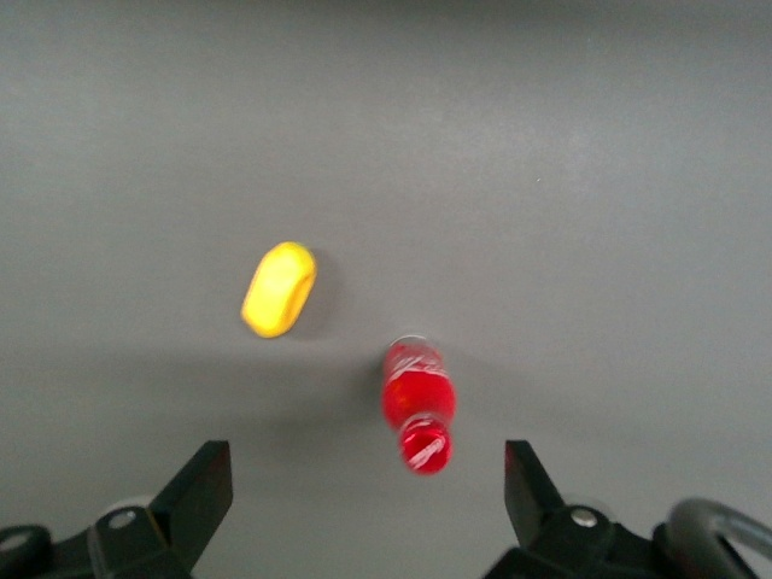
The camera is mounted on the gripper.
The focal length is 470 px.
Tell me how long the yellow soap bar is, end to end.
I'd guess 80mm.
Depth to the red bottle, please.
271mm, roughly.
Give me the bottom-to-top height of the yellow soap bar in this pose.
It stands 46mm high.
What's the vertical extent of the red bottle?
It's 191mm tall.
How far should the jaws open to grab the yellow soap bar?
47mm
